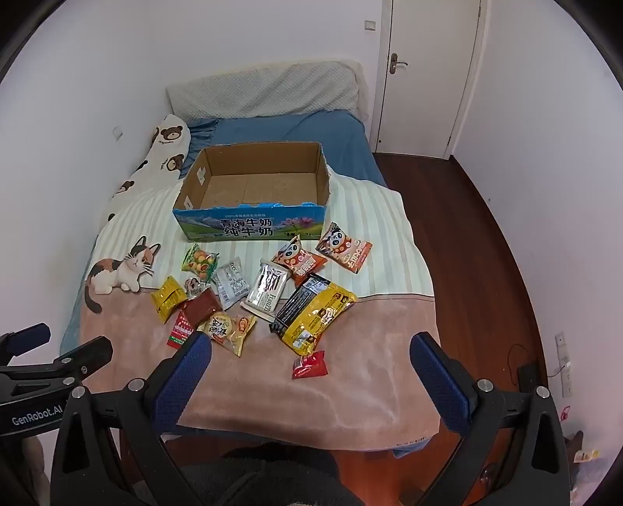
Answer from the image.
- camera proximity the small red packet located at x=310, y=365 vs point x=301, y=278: The small red packet located at x=310, y=365
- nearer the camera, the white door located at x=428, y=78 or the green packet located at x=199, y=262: The green packet
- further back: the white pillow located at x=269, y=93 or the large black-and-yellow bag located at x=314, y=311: The white pillow
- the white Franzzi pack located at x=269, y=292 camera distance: 53.3 cm
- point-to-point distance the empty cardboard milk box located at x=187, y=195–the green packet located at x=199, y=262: 18.0 cm
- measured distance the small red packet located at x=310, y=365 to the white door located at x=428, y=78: 208.8 cm
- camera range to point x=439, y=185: 181.8 cm
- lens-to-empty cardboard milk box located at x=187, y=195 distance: 55.4 cm
